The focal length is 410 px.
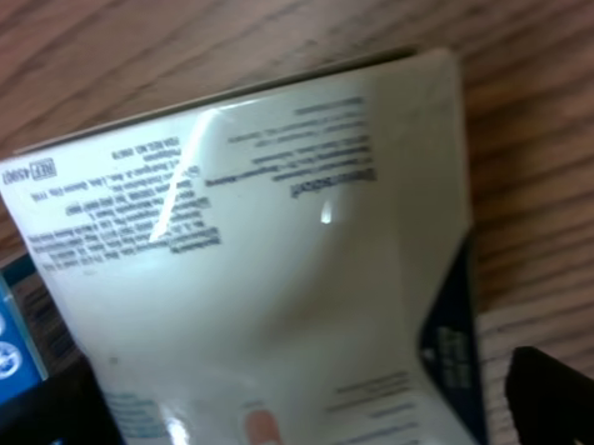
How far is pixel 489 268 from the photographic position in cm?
10.7

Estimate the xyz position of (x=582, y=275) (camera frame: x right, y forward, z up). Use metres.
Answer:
(0.076, 0.104, -0.014)

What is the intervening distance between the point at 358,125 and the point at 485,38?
0.167 ft

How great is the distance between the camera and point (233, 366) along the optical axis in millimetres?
76

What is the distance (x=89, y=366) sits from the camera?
8.2cm

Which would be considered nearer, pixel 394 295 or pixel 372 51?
pixel 394 295

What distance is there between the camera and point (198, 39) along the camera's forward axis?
0.099 metres

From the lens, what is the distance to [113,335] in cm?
7.5

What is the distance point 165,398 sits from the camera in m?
0.078

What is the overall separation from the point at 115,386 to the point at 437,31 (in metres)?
0.102

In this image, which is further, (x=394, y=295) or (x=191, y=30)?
(x=191, y=30)

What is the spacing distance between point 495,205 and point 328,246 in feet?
0.186

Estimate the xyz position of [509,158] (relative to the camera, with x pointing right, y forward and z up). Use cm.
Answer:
(5.3, 9.8, 1.6)

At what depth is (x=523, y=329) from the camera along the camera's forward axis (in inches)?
4.37

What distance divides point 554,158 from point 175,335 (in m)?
0.095

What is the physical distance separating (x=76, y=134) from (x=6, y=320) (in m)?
0.049

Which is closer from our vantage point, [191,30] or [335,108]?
[335,108]

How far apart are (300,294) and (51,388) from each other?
4.7 cm

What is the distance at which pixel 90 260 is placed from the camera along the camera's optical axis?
0.071 metres

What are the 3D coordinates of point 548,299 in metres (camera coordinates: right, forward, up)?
(0.069, 0.107, -0.021)

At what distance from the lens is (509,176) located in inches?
3.89
